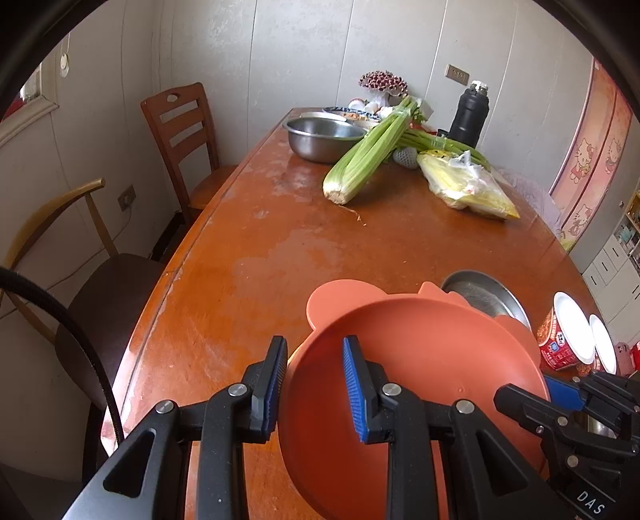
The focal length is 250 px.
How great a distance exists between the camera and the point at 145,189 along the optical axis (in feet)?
2.973

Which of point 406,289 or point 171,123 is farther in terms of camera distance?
point 171,123

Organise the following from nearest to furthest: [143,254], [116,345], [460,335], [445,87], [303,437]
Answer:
[303,437], [460,335], [116,345], [445,87], [143,254]

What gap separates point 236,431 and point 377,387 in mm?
51

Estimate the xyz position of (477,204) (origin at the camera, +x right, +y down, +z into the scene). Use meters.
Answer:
(0.286, -0.135, 0.358)

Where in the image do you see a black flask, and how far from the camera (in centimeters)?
(472,112), 49.7 centimeters

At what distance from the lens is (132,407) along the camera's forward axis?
0.133 m

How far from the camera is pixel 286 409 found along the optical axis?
0.091 meters

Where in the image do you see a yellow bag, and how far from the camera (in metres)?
[468, 187], 0.340 metres

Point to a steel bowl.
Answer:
(324,135)

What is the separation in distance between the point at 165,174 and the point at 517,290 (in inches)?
57.38

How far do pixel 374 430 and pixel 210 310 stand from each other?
18.1cm

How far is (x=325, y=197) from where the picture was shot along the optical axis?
0.345 meters

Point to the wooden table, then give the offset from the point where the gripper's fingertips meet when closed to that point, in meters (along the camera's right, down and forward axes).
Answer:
(279,248), offset (-0.041, -0.069, 0.134)

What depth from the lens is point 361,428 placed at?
68mm

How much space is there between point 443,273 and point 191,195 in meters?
0.997

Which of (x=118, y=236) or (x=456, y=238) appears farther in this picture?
(x=118, y=236)

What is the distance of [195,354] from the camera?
0.575ft

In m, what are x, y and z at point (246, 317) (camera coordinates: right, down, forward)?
(-0.061, 0.032, 0.204)

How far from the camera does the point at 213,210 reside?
30.1 centimetres

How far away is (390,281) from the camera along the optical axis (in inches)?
9.89
